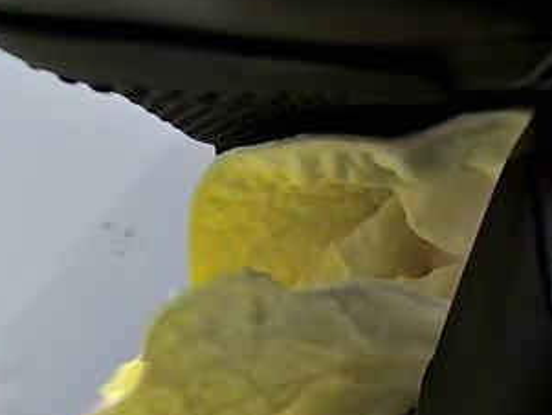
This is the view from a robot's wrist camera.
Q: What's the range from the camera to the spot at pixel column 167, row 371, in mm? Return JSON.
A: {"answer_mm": 92}
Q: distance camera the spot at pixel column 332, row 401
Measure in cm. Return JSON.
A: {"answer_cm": 9.0}
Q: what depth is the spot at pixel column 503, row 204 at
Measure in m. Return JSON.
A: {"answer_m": 0.056}
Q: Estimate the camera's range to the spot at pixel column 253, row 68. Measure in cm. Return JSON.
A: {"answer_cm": 6.5}
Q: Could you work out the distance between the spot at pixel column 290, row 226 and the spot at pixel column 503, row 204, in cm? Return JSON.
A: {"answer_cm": 5.4}
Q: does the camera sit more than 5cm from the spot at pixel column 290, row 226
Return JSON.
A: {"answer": true}
